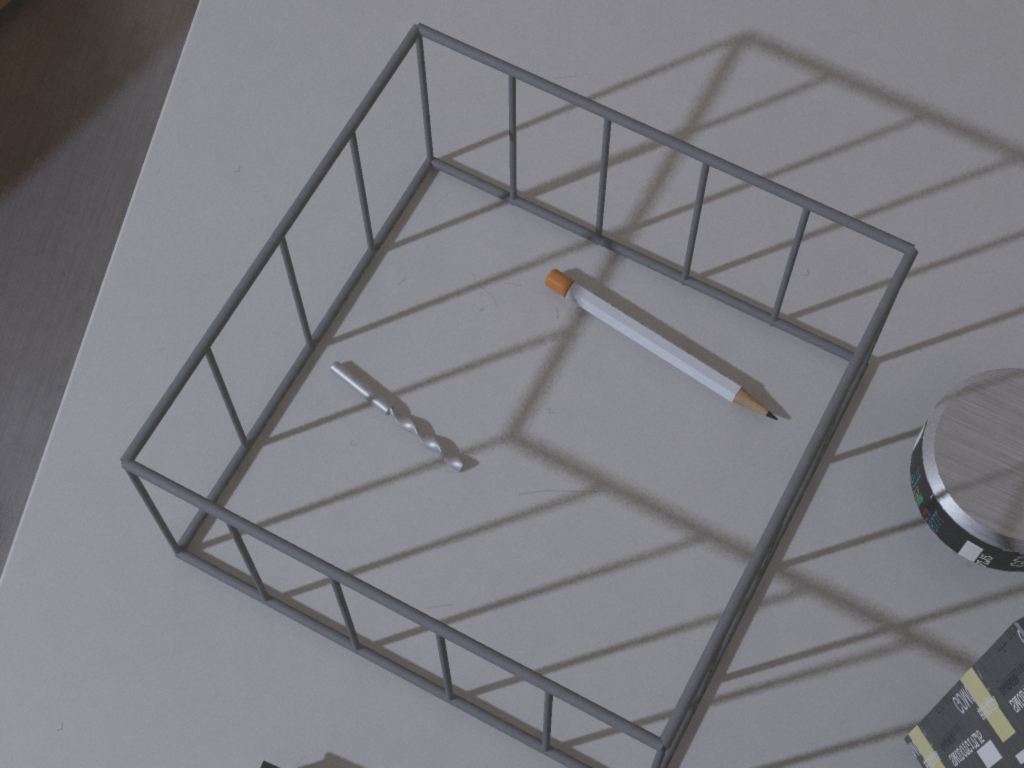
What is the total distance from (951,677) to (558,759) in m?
0.171

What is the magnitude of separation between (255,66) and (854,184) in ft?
0.987

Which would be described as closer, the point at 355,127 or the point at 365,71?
the point at 355,127

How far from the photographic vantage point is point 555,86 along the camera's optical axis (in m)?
0.716

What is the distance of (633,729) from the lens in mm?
608

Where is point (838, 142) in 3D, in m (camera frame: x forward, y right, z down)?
(0.837, 0.159, -0.118)

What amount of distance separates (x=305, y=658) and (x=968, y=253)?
361 mm

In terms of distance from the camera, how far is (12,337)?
1.674 meters

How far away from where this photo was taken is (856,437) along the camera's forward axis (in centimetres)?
77.4

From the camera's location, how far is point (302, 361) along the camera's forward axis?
0.786 metres

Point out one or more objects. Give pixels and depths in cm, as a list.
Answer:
- pencil [653, 341]: 78.4 cm

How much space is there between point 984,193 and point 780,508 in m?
0.262

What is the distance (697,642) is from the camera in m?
0.737

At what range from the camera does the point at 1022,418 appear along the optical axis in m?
0.739

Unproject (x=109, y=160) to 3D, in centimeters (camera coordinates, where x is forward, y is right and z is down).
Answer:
(175.4, -41.1, -22.8)

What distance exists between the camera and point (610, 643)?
73.7cm

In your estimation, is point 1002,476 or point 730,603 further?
point 1002,476

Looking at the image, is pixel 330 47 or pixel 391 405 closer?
pixel 391 405
